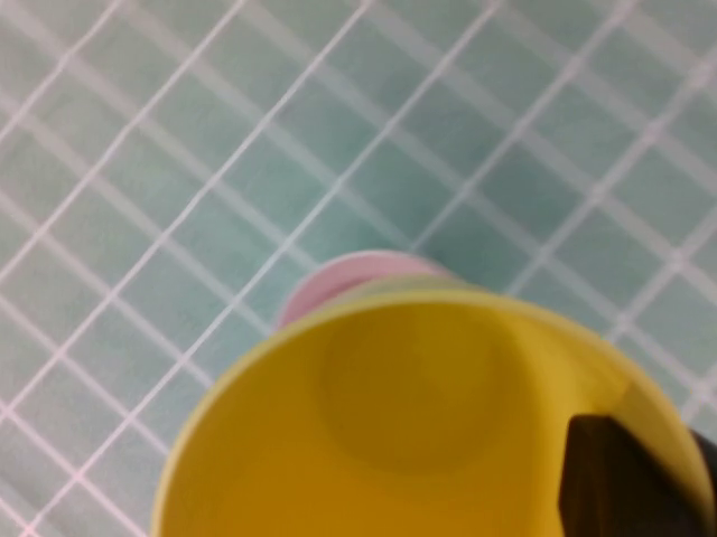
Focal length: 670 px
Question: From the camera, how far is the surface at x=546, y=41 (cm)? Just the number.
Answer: 33.0

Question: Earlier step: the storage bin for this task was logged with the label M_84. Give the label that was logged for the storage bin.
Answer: M_84

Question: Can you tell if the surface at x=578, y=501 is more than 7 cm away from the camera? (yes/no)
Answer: Yes

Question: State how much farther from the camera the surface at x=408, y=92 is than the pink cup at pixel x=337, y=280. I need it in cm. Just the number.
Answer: 10.1

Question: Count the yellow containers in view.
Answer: One

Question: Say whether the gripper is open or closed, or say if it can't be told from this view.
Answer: It can't be told for certain, because only a dark part at the right edge is in view.

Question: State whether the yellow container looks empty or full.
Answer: Empty

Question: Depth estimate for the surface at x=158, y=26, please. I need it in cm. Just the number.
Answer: 34.0

